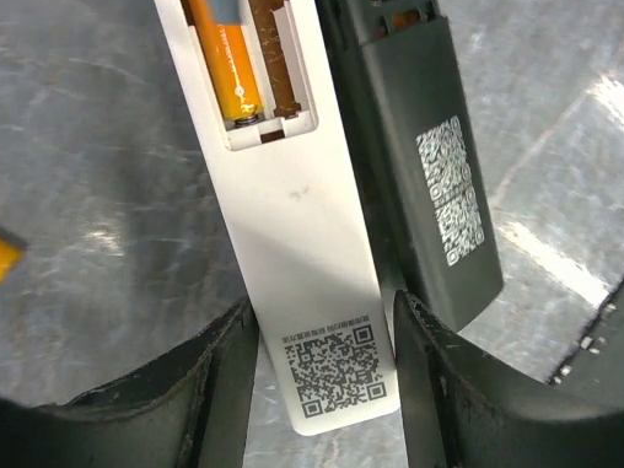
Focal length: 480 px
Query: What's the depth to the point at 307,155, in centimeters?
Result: approximately 12.1 centimeters
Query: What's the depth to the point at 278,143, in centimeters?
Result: approximately 11.9 centimeters
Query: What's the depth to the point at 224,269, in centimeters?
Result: approximately 14.8 centimeters
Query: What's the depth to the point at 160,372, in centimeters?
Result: approximately 8.7 centimeters
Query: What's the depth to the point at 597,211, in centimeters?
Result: approximately 17.7 centimeters
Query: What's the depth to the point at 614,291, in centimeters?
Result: approximately 18.9 centimeters
